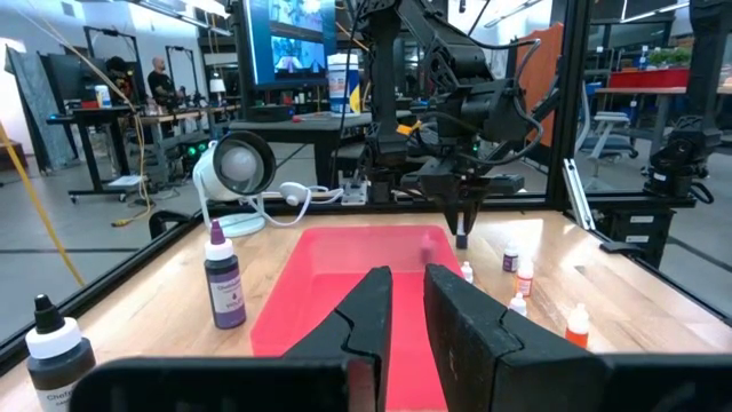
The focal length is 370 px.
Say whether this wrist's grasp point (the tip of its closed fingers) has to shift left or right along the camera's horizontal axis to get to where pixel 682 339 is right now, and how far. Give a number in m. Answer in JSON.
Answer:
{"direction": "right", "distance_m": 0.312}

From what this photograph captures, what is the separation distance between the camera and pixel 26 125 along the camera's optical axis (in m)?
3.885

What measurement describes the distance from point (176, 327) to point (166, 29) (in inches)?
211.94

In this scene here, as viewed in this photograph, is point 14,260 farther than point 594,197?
Yes

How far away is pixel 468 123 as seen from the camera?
18.65 inches

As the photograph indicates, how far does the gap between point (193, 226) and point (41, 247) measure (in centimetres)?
306.4

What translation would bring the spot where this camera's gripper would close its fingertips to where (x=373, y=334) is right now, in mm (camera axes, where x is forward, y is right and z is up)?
(-45, -9, -3)

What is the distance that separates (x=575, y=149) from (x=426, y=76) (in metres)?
0.429

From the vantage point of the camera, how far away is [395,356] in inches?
14.31

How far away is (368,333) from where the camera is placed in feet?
0.213

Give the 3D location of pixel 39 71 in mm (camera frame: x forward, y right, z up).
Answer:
(3808, -3424, 1432)

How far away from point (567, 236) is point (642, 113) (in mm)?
3820

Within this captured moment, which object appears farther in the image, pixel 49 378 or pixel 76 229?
pixel 76 229

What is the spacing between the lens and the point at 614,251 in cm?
58.4

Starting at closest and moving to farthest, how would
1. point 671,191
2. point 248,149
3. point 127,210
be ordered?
point 248,149, point 671,191, point 127,210

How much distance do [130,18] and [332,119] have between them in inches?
171.56

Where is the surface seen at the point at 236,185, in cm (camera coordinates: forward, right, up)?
(66.4, -23.9, 4.2)

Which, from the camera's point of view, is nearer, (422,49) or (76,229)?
(422,49)

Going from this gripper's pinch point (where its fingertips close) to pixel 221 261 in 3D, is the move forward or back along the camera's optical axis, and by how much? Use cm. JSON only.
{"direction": "forward", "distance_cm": 27.7}

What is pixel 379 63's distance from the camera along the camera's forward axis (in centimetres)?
67.4

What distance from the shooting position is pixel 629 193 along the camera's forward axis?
0.815 m

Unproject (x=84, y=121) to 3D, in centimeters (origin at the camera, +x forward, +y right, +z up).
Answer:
(348.1, -270.9, 83.2)

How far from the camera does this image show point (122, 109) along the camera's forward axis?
3523mm

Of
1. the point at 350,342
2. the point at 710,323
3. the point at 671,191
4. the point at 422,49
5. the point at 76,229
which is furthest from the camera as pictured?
the point at 76,229

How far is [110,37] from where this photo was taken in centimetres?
414.7

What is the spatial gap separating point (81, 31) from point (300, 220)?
481.0 centimetres

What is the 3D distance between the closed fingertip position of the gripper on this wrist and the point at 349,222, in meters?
0.641
